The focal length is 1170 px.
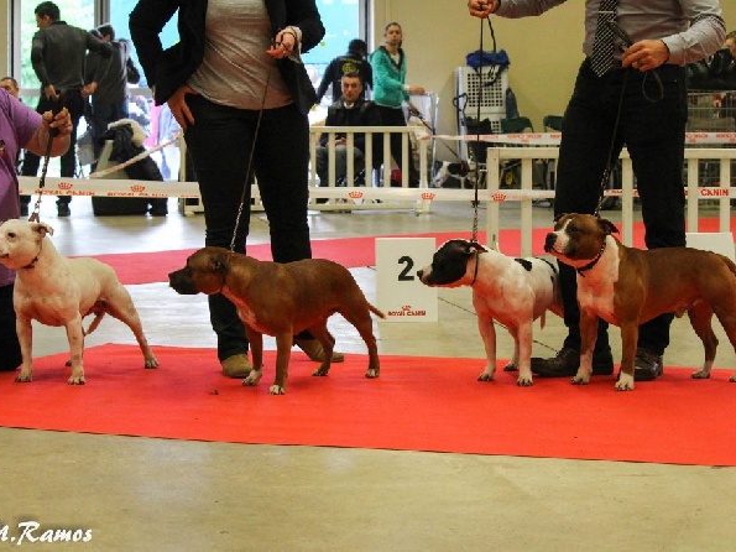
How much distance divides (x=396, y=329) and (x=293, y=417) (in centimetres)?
191

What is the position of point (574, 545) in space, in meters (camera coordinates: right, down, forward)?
(0.40, 0.52, 2.26)

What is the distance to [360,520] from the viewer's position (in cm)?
240

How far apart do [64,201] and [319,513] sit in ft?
33.4

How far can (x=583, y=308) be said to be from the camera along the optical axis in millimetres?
3787

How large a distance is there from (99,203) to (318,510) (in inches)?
385

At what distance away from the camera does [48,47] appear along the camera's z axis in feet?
37.2

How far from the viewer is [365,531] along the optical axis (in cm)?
233

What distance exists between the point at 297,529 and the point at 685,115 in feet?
7.15

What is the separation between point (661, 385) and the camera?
383 cm

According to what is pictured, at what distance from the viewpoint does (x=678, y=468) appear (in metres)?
2.82

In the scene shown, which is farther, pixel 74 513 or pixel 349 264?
pixel 349 264

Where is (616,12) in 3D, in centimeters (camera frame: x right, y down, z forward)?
(81, -86, 381)

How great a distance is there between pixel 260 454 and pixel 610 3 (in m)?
1.91

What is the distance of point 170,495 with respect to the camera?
2579mm

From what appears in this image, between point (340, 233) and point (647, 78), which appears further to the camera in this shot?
point (340, 233)

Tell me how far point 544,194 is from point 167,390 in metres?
3.44

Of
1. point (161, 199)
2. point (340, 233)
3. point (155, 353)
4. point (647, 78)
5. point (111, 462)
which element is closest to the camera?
point (111, 462)

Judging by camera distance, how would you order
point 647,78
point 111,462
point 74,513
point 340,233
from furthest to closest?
1. point 340,233
2. point 647,78
3. point 111,462
4. point 74,513

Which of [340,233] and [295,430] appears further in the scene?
[340,233]

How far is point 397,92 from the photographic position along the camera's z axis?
12.6 metres

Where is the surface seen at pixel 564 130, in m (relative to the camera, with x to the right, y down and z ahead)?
(0.68, -0.50, 4.01)

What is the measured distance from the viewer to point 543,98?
16.3 meters
